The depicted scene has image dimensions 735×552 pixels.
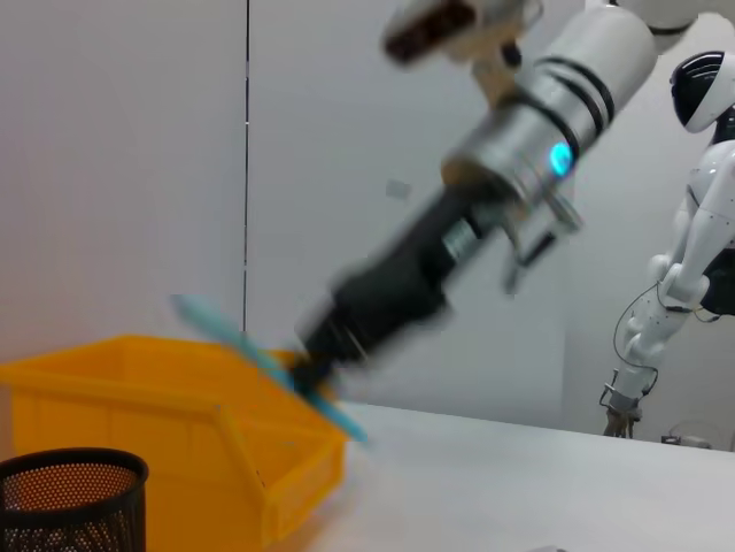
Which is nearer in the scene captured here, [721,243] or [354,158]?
[354,158]

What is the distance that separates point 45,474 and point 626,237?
86.33 inches

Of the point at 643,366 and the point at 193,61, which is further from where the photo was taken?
the point at 643,366

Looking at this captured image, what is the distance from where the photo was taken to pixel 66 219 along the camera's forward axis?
1.919 feet

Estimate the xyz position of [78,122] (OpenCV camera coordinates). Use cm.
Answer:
(-23.6, -13.2, 59.3)

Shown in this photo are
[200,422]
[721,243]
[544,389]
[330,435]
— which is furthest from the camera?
[721,243]

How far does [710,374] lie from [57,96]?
2226mm

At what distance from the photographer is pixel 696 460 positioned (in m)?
0.699

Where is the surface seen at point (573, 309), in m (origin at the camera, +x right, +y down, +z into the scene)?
(0.722, 0.105, 2.375)

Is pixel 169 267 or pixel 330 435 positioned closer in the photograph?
pixel 330 435

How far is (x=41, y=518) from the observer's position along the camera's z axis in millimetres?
307

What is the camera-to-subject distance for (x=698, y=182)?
6.171ft

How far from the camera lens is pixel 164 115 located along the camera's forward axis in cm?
71.6

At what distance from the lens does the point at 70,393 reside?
1.550ft

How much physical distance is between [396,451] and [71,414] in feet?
1.075

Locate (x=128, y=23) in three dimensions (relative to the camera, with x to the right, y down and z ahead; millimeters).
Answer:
(-213, -235, 649)

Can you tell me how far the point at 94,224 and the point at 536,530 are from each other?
0.447m

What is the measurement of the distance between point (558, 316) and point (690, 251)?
1154mm

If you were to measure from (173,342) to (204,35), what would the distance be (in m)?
0.373

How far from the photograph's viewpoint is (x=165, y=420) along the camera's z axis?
45.0cm

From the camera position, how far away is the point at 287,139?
878 millimetres

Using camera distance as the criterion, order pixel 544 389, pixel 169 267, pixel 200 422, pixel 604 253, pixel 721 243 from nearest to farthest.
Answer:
pixel 200 422
pixel 169 267
pixel 544 389
pixel 721 243
pixel 604 253

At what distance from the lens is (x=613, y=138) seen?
89.98 inches
